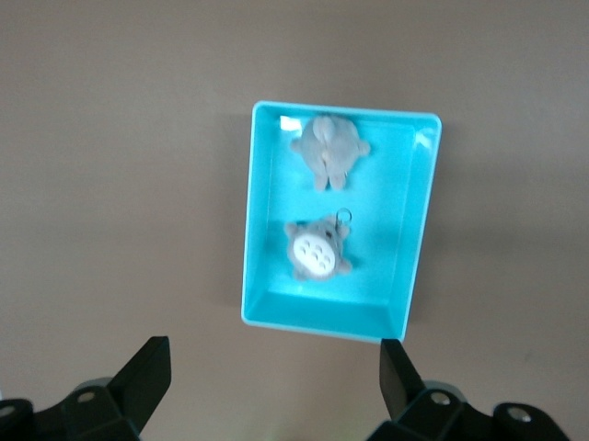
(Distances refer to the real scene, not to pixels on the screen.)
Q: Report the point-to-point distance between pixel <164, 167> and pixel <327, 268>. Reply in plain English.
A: Somewhere around 321 mm.
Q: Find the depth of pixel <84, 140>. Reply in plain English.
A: Depth: 605 mm.
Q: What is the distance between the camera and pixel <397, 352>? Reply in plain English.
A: 135 mm or so.
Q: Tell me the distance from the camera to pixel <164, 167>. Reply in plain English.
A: 600 mm or so.
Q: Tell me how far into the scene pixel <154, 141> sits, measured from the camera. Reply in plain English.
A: Its depth is about 592 mm.
